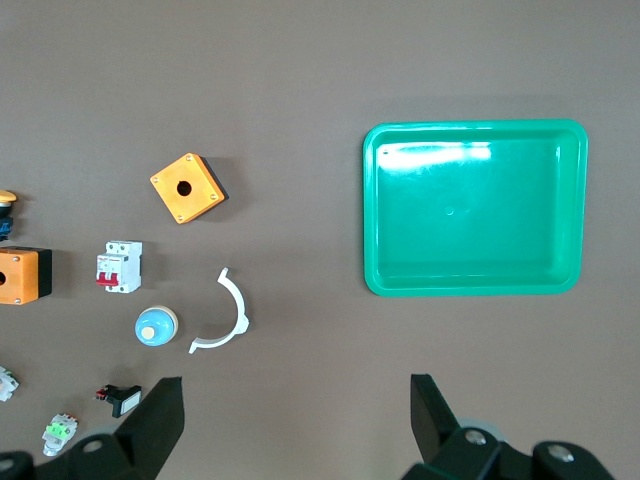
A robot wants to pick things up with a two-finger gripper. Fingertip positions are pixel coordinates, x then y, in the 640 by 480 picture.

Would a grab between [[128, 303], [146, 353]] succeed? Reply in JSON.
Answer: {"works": false, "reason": "slips"}

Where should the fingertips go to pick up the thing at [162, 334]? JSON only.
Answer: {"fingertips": [[143, 304], [175, 343]]}

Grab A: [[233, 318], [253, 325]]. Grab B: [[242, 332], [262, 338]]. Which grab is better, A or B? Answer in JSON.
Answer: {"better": "A", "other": "finger_hits_object"}

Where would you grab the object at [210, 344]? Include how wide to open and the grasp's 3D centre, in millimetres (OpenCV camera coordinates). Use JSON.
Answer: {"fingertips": [[231, 318], [253, 328]], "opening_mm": 39, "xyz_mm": [-130, 135, 636]}

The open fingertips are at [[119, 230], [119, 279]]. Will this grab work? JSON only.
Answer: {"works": false, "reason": "finger_hits_object"}

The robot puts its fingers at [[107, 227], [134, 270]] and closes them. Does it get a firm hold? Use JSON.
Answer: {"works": false, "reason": "finger_hits_object"}

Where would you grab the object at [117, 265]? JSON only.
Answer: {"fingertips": [[94, 267], [144, 271]]}

